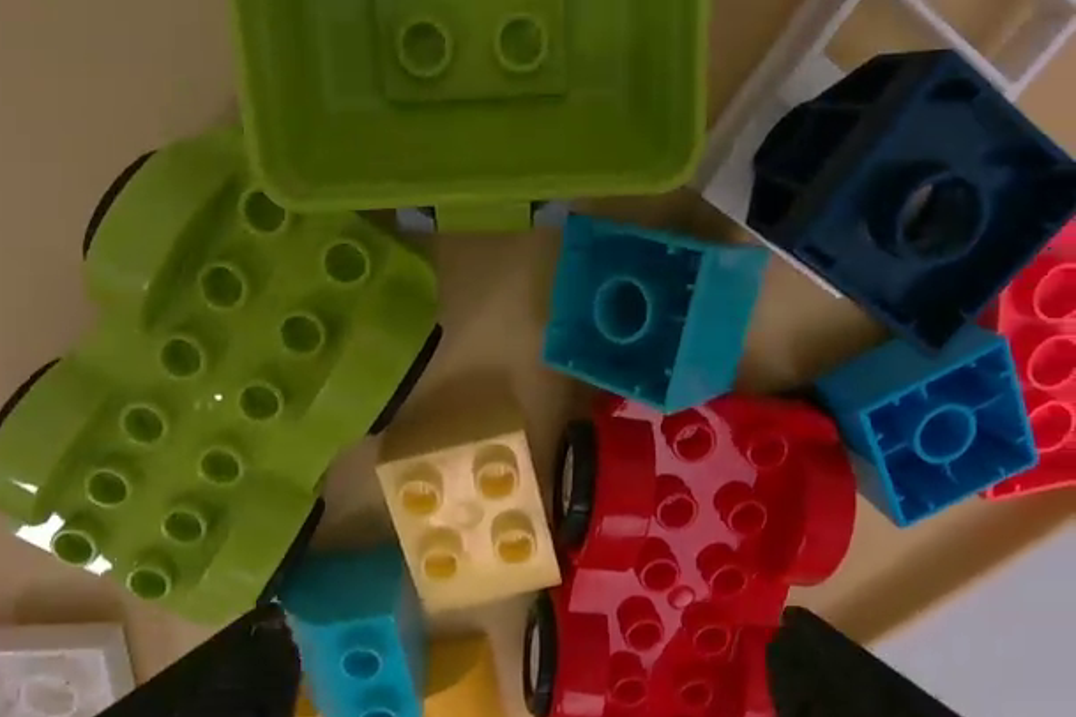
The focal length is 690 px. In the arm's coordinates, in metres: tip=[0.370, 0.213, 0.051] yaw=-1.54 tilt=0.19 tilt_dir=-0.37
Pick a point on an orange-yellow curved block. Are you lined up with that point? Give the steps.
Orange-yellow curved block: at (447, 716)
Where the gripper would land: (509, 489)
Offset right in the picture ~ -0.016 m
Offset up in the picture ~ -0.065 m
Picture right, in the arm's axes = (cos(yaw), sin(yaw)) = (cos(-1.54), sin(-1.54)) = (0.031, -1.000)
Picture up, in the arm's axes = (-sin(yaw), cos(yaw)) = (1.000, 0.031)
Move = offset right * picture right + offset up * picture up = -0.016 * (0.031, -1.000) + (-0.065) * (1.000, 0.031) = (-0.065, 0.014) m
New position = tip + move = (0.370, 0.213) + (-0.065, 0.014) = (0.305, 0.227) m
Distance to move = sqrt((-0.065)**2 + 0.014**2) = 0.066 m
Lined up (within 0.02 m)? 0.066 >= 0.02, so no
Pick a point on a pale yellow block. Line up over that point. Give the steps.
Pale yellow block: at (472, 555)
Where the gripper would land: (509, 489)
Offset right in the picture ~ -0.009 m
Offset up in the picture ~ -0.017 m
Picture right, in the arm's axes = (cos(yaw), sin(yaw)) = (cos(-1.54), sin(-1.54)) = (0.031, -1.000)
Picture up, in the arm's axes = (-sin(yaw), cos(yaw)) = (1.000, 0.031)
Move = offset right * picture right + offset up * picture up = -0.009 * (0.031, -1.000) + (-0.017) * (1.000, 0.031) = (-0.017, 0.008) m
New position = tip + move = (0.370, 0.213) + (-0.017, 0.008) = (0.353, 0.221) m
Distance to move = sqrt((-0.017)**2 + 0.008**2) = 0.019 m
Lined up before the move (within 0.02 m)? 0.019 < 0.02, so yes
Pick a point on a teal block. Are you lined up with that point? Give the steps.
Teal block: at (357, 652)
Where the gripper would land: (509, 489)
Offset right in the picture ~ -0.033 m
Offset up in the picture ~ -0.035 m
Picture right, in the arm's axes = (cos(yaw), sin(yaw)) = (cos(-1.54), sin(-1.54)) = (0.031, -1.000)
Picture up, in the arm's axes = (-sin(yaw), cos(yaw)) = (1.000, 0.031)
Move = offset right * picture right + offset up * picture up = -0.033 * (0.031, -1.000) + (-0.035) * (1.000, 0.031) = (-0.036, 0.032) m
New position = tip + move = (0.370, 0.213) + (-0.036, 0.032) = (0.334, 0.245) m
Distance to move = sqrt((-0.036)**2 + 0.032**2) = 0.048 m
Lined up (within 0.02 m)? 0.048 >= 0.02, so no
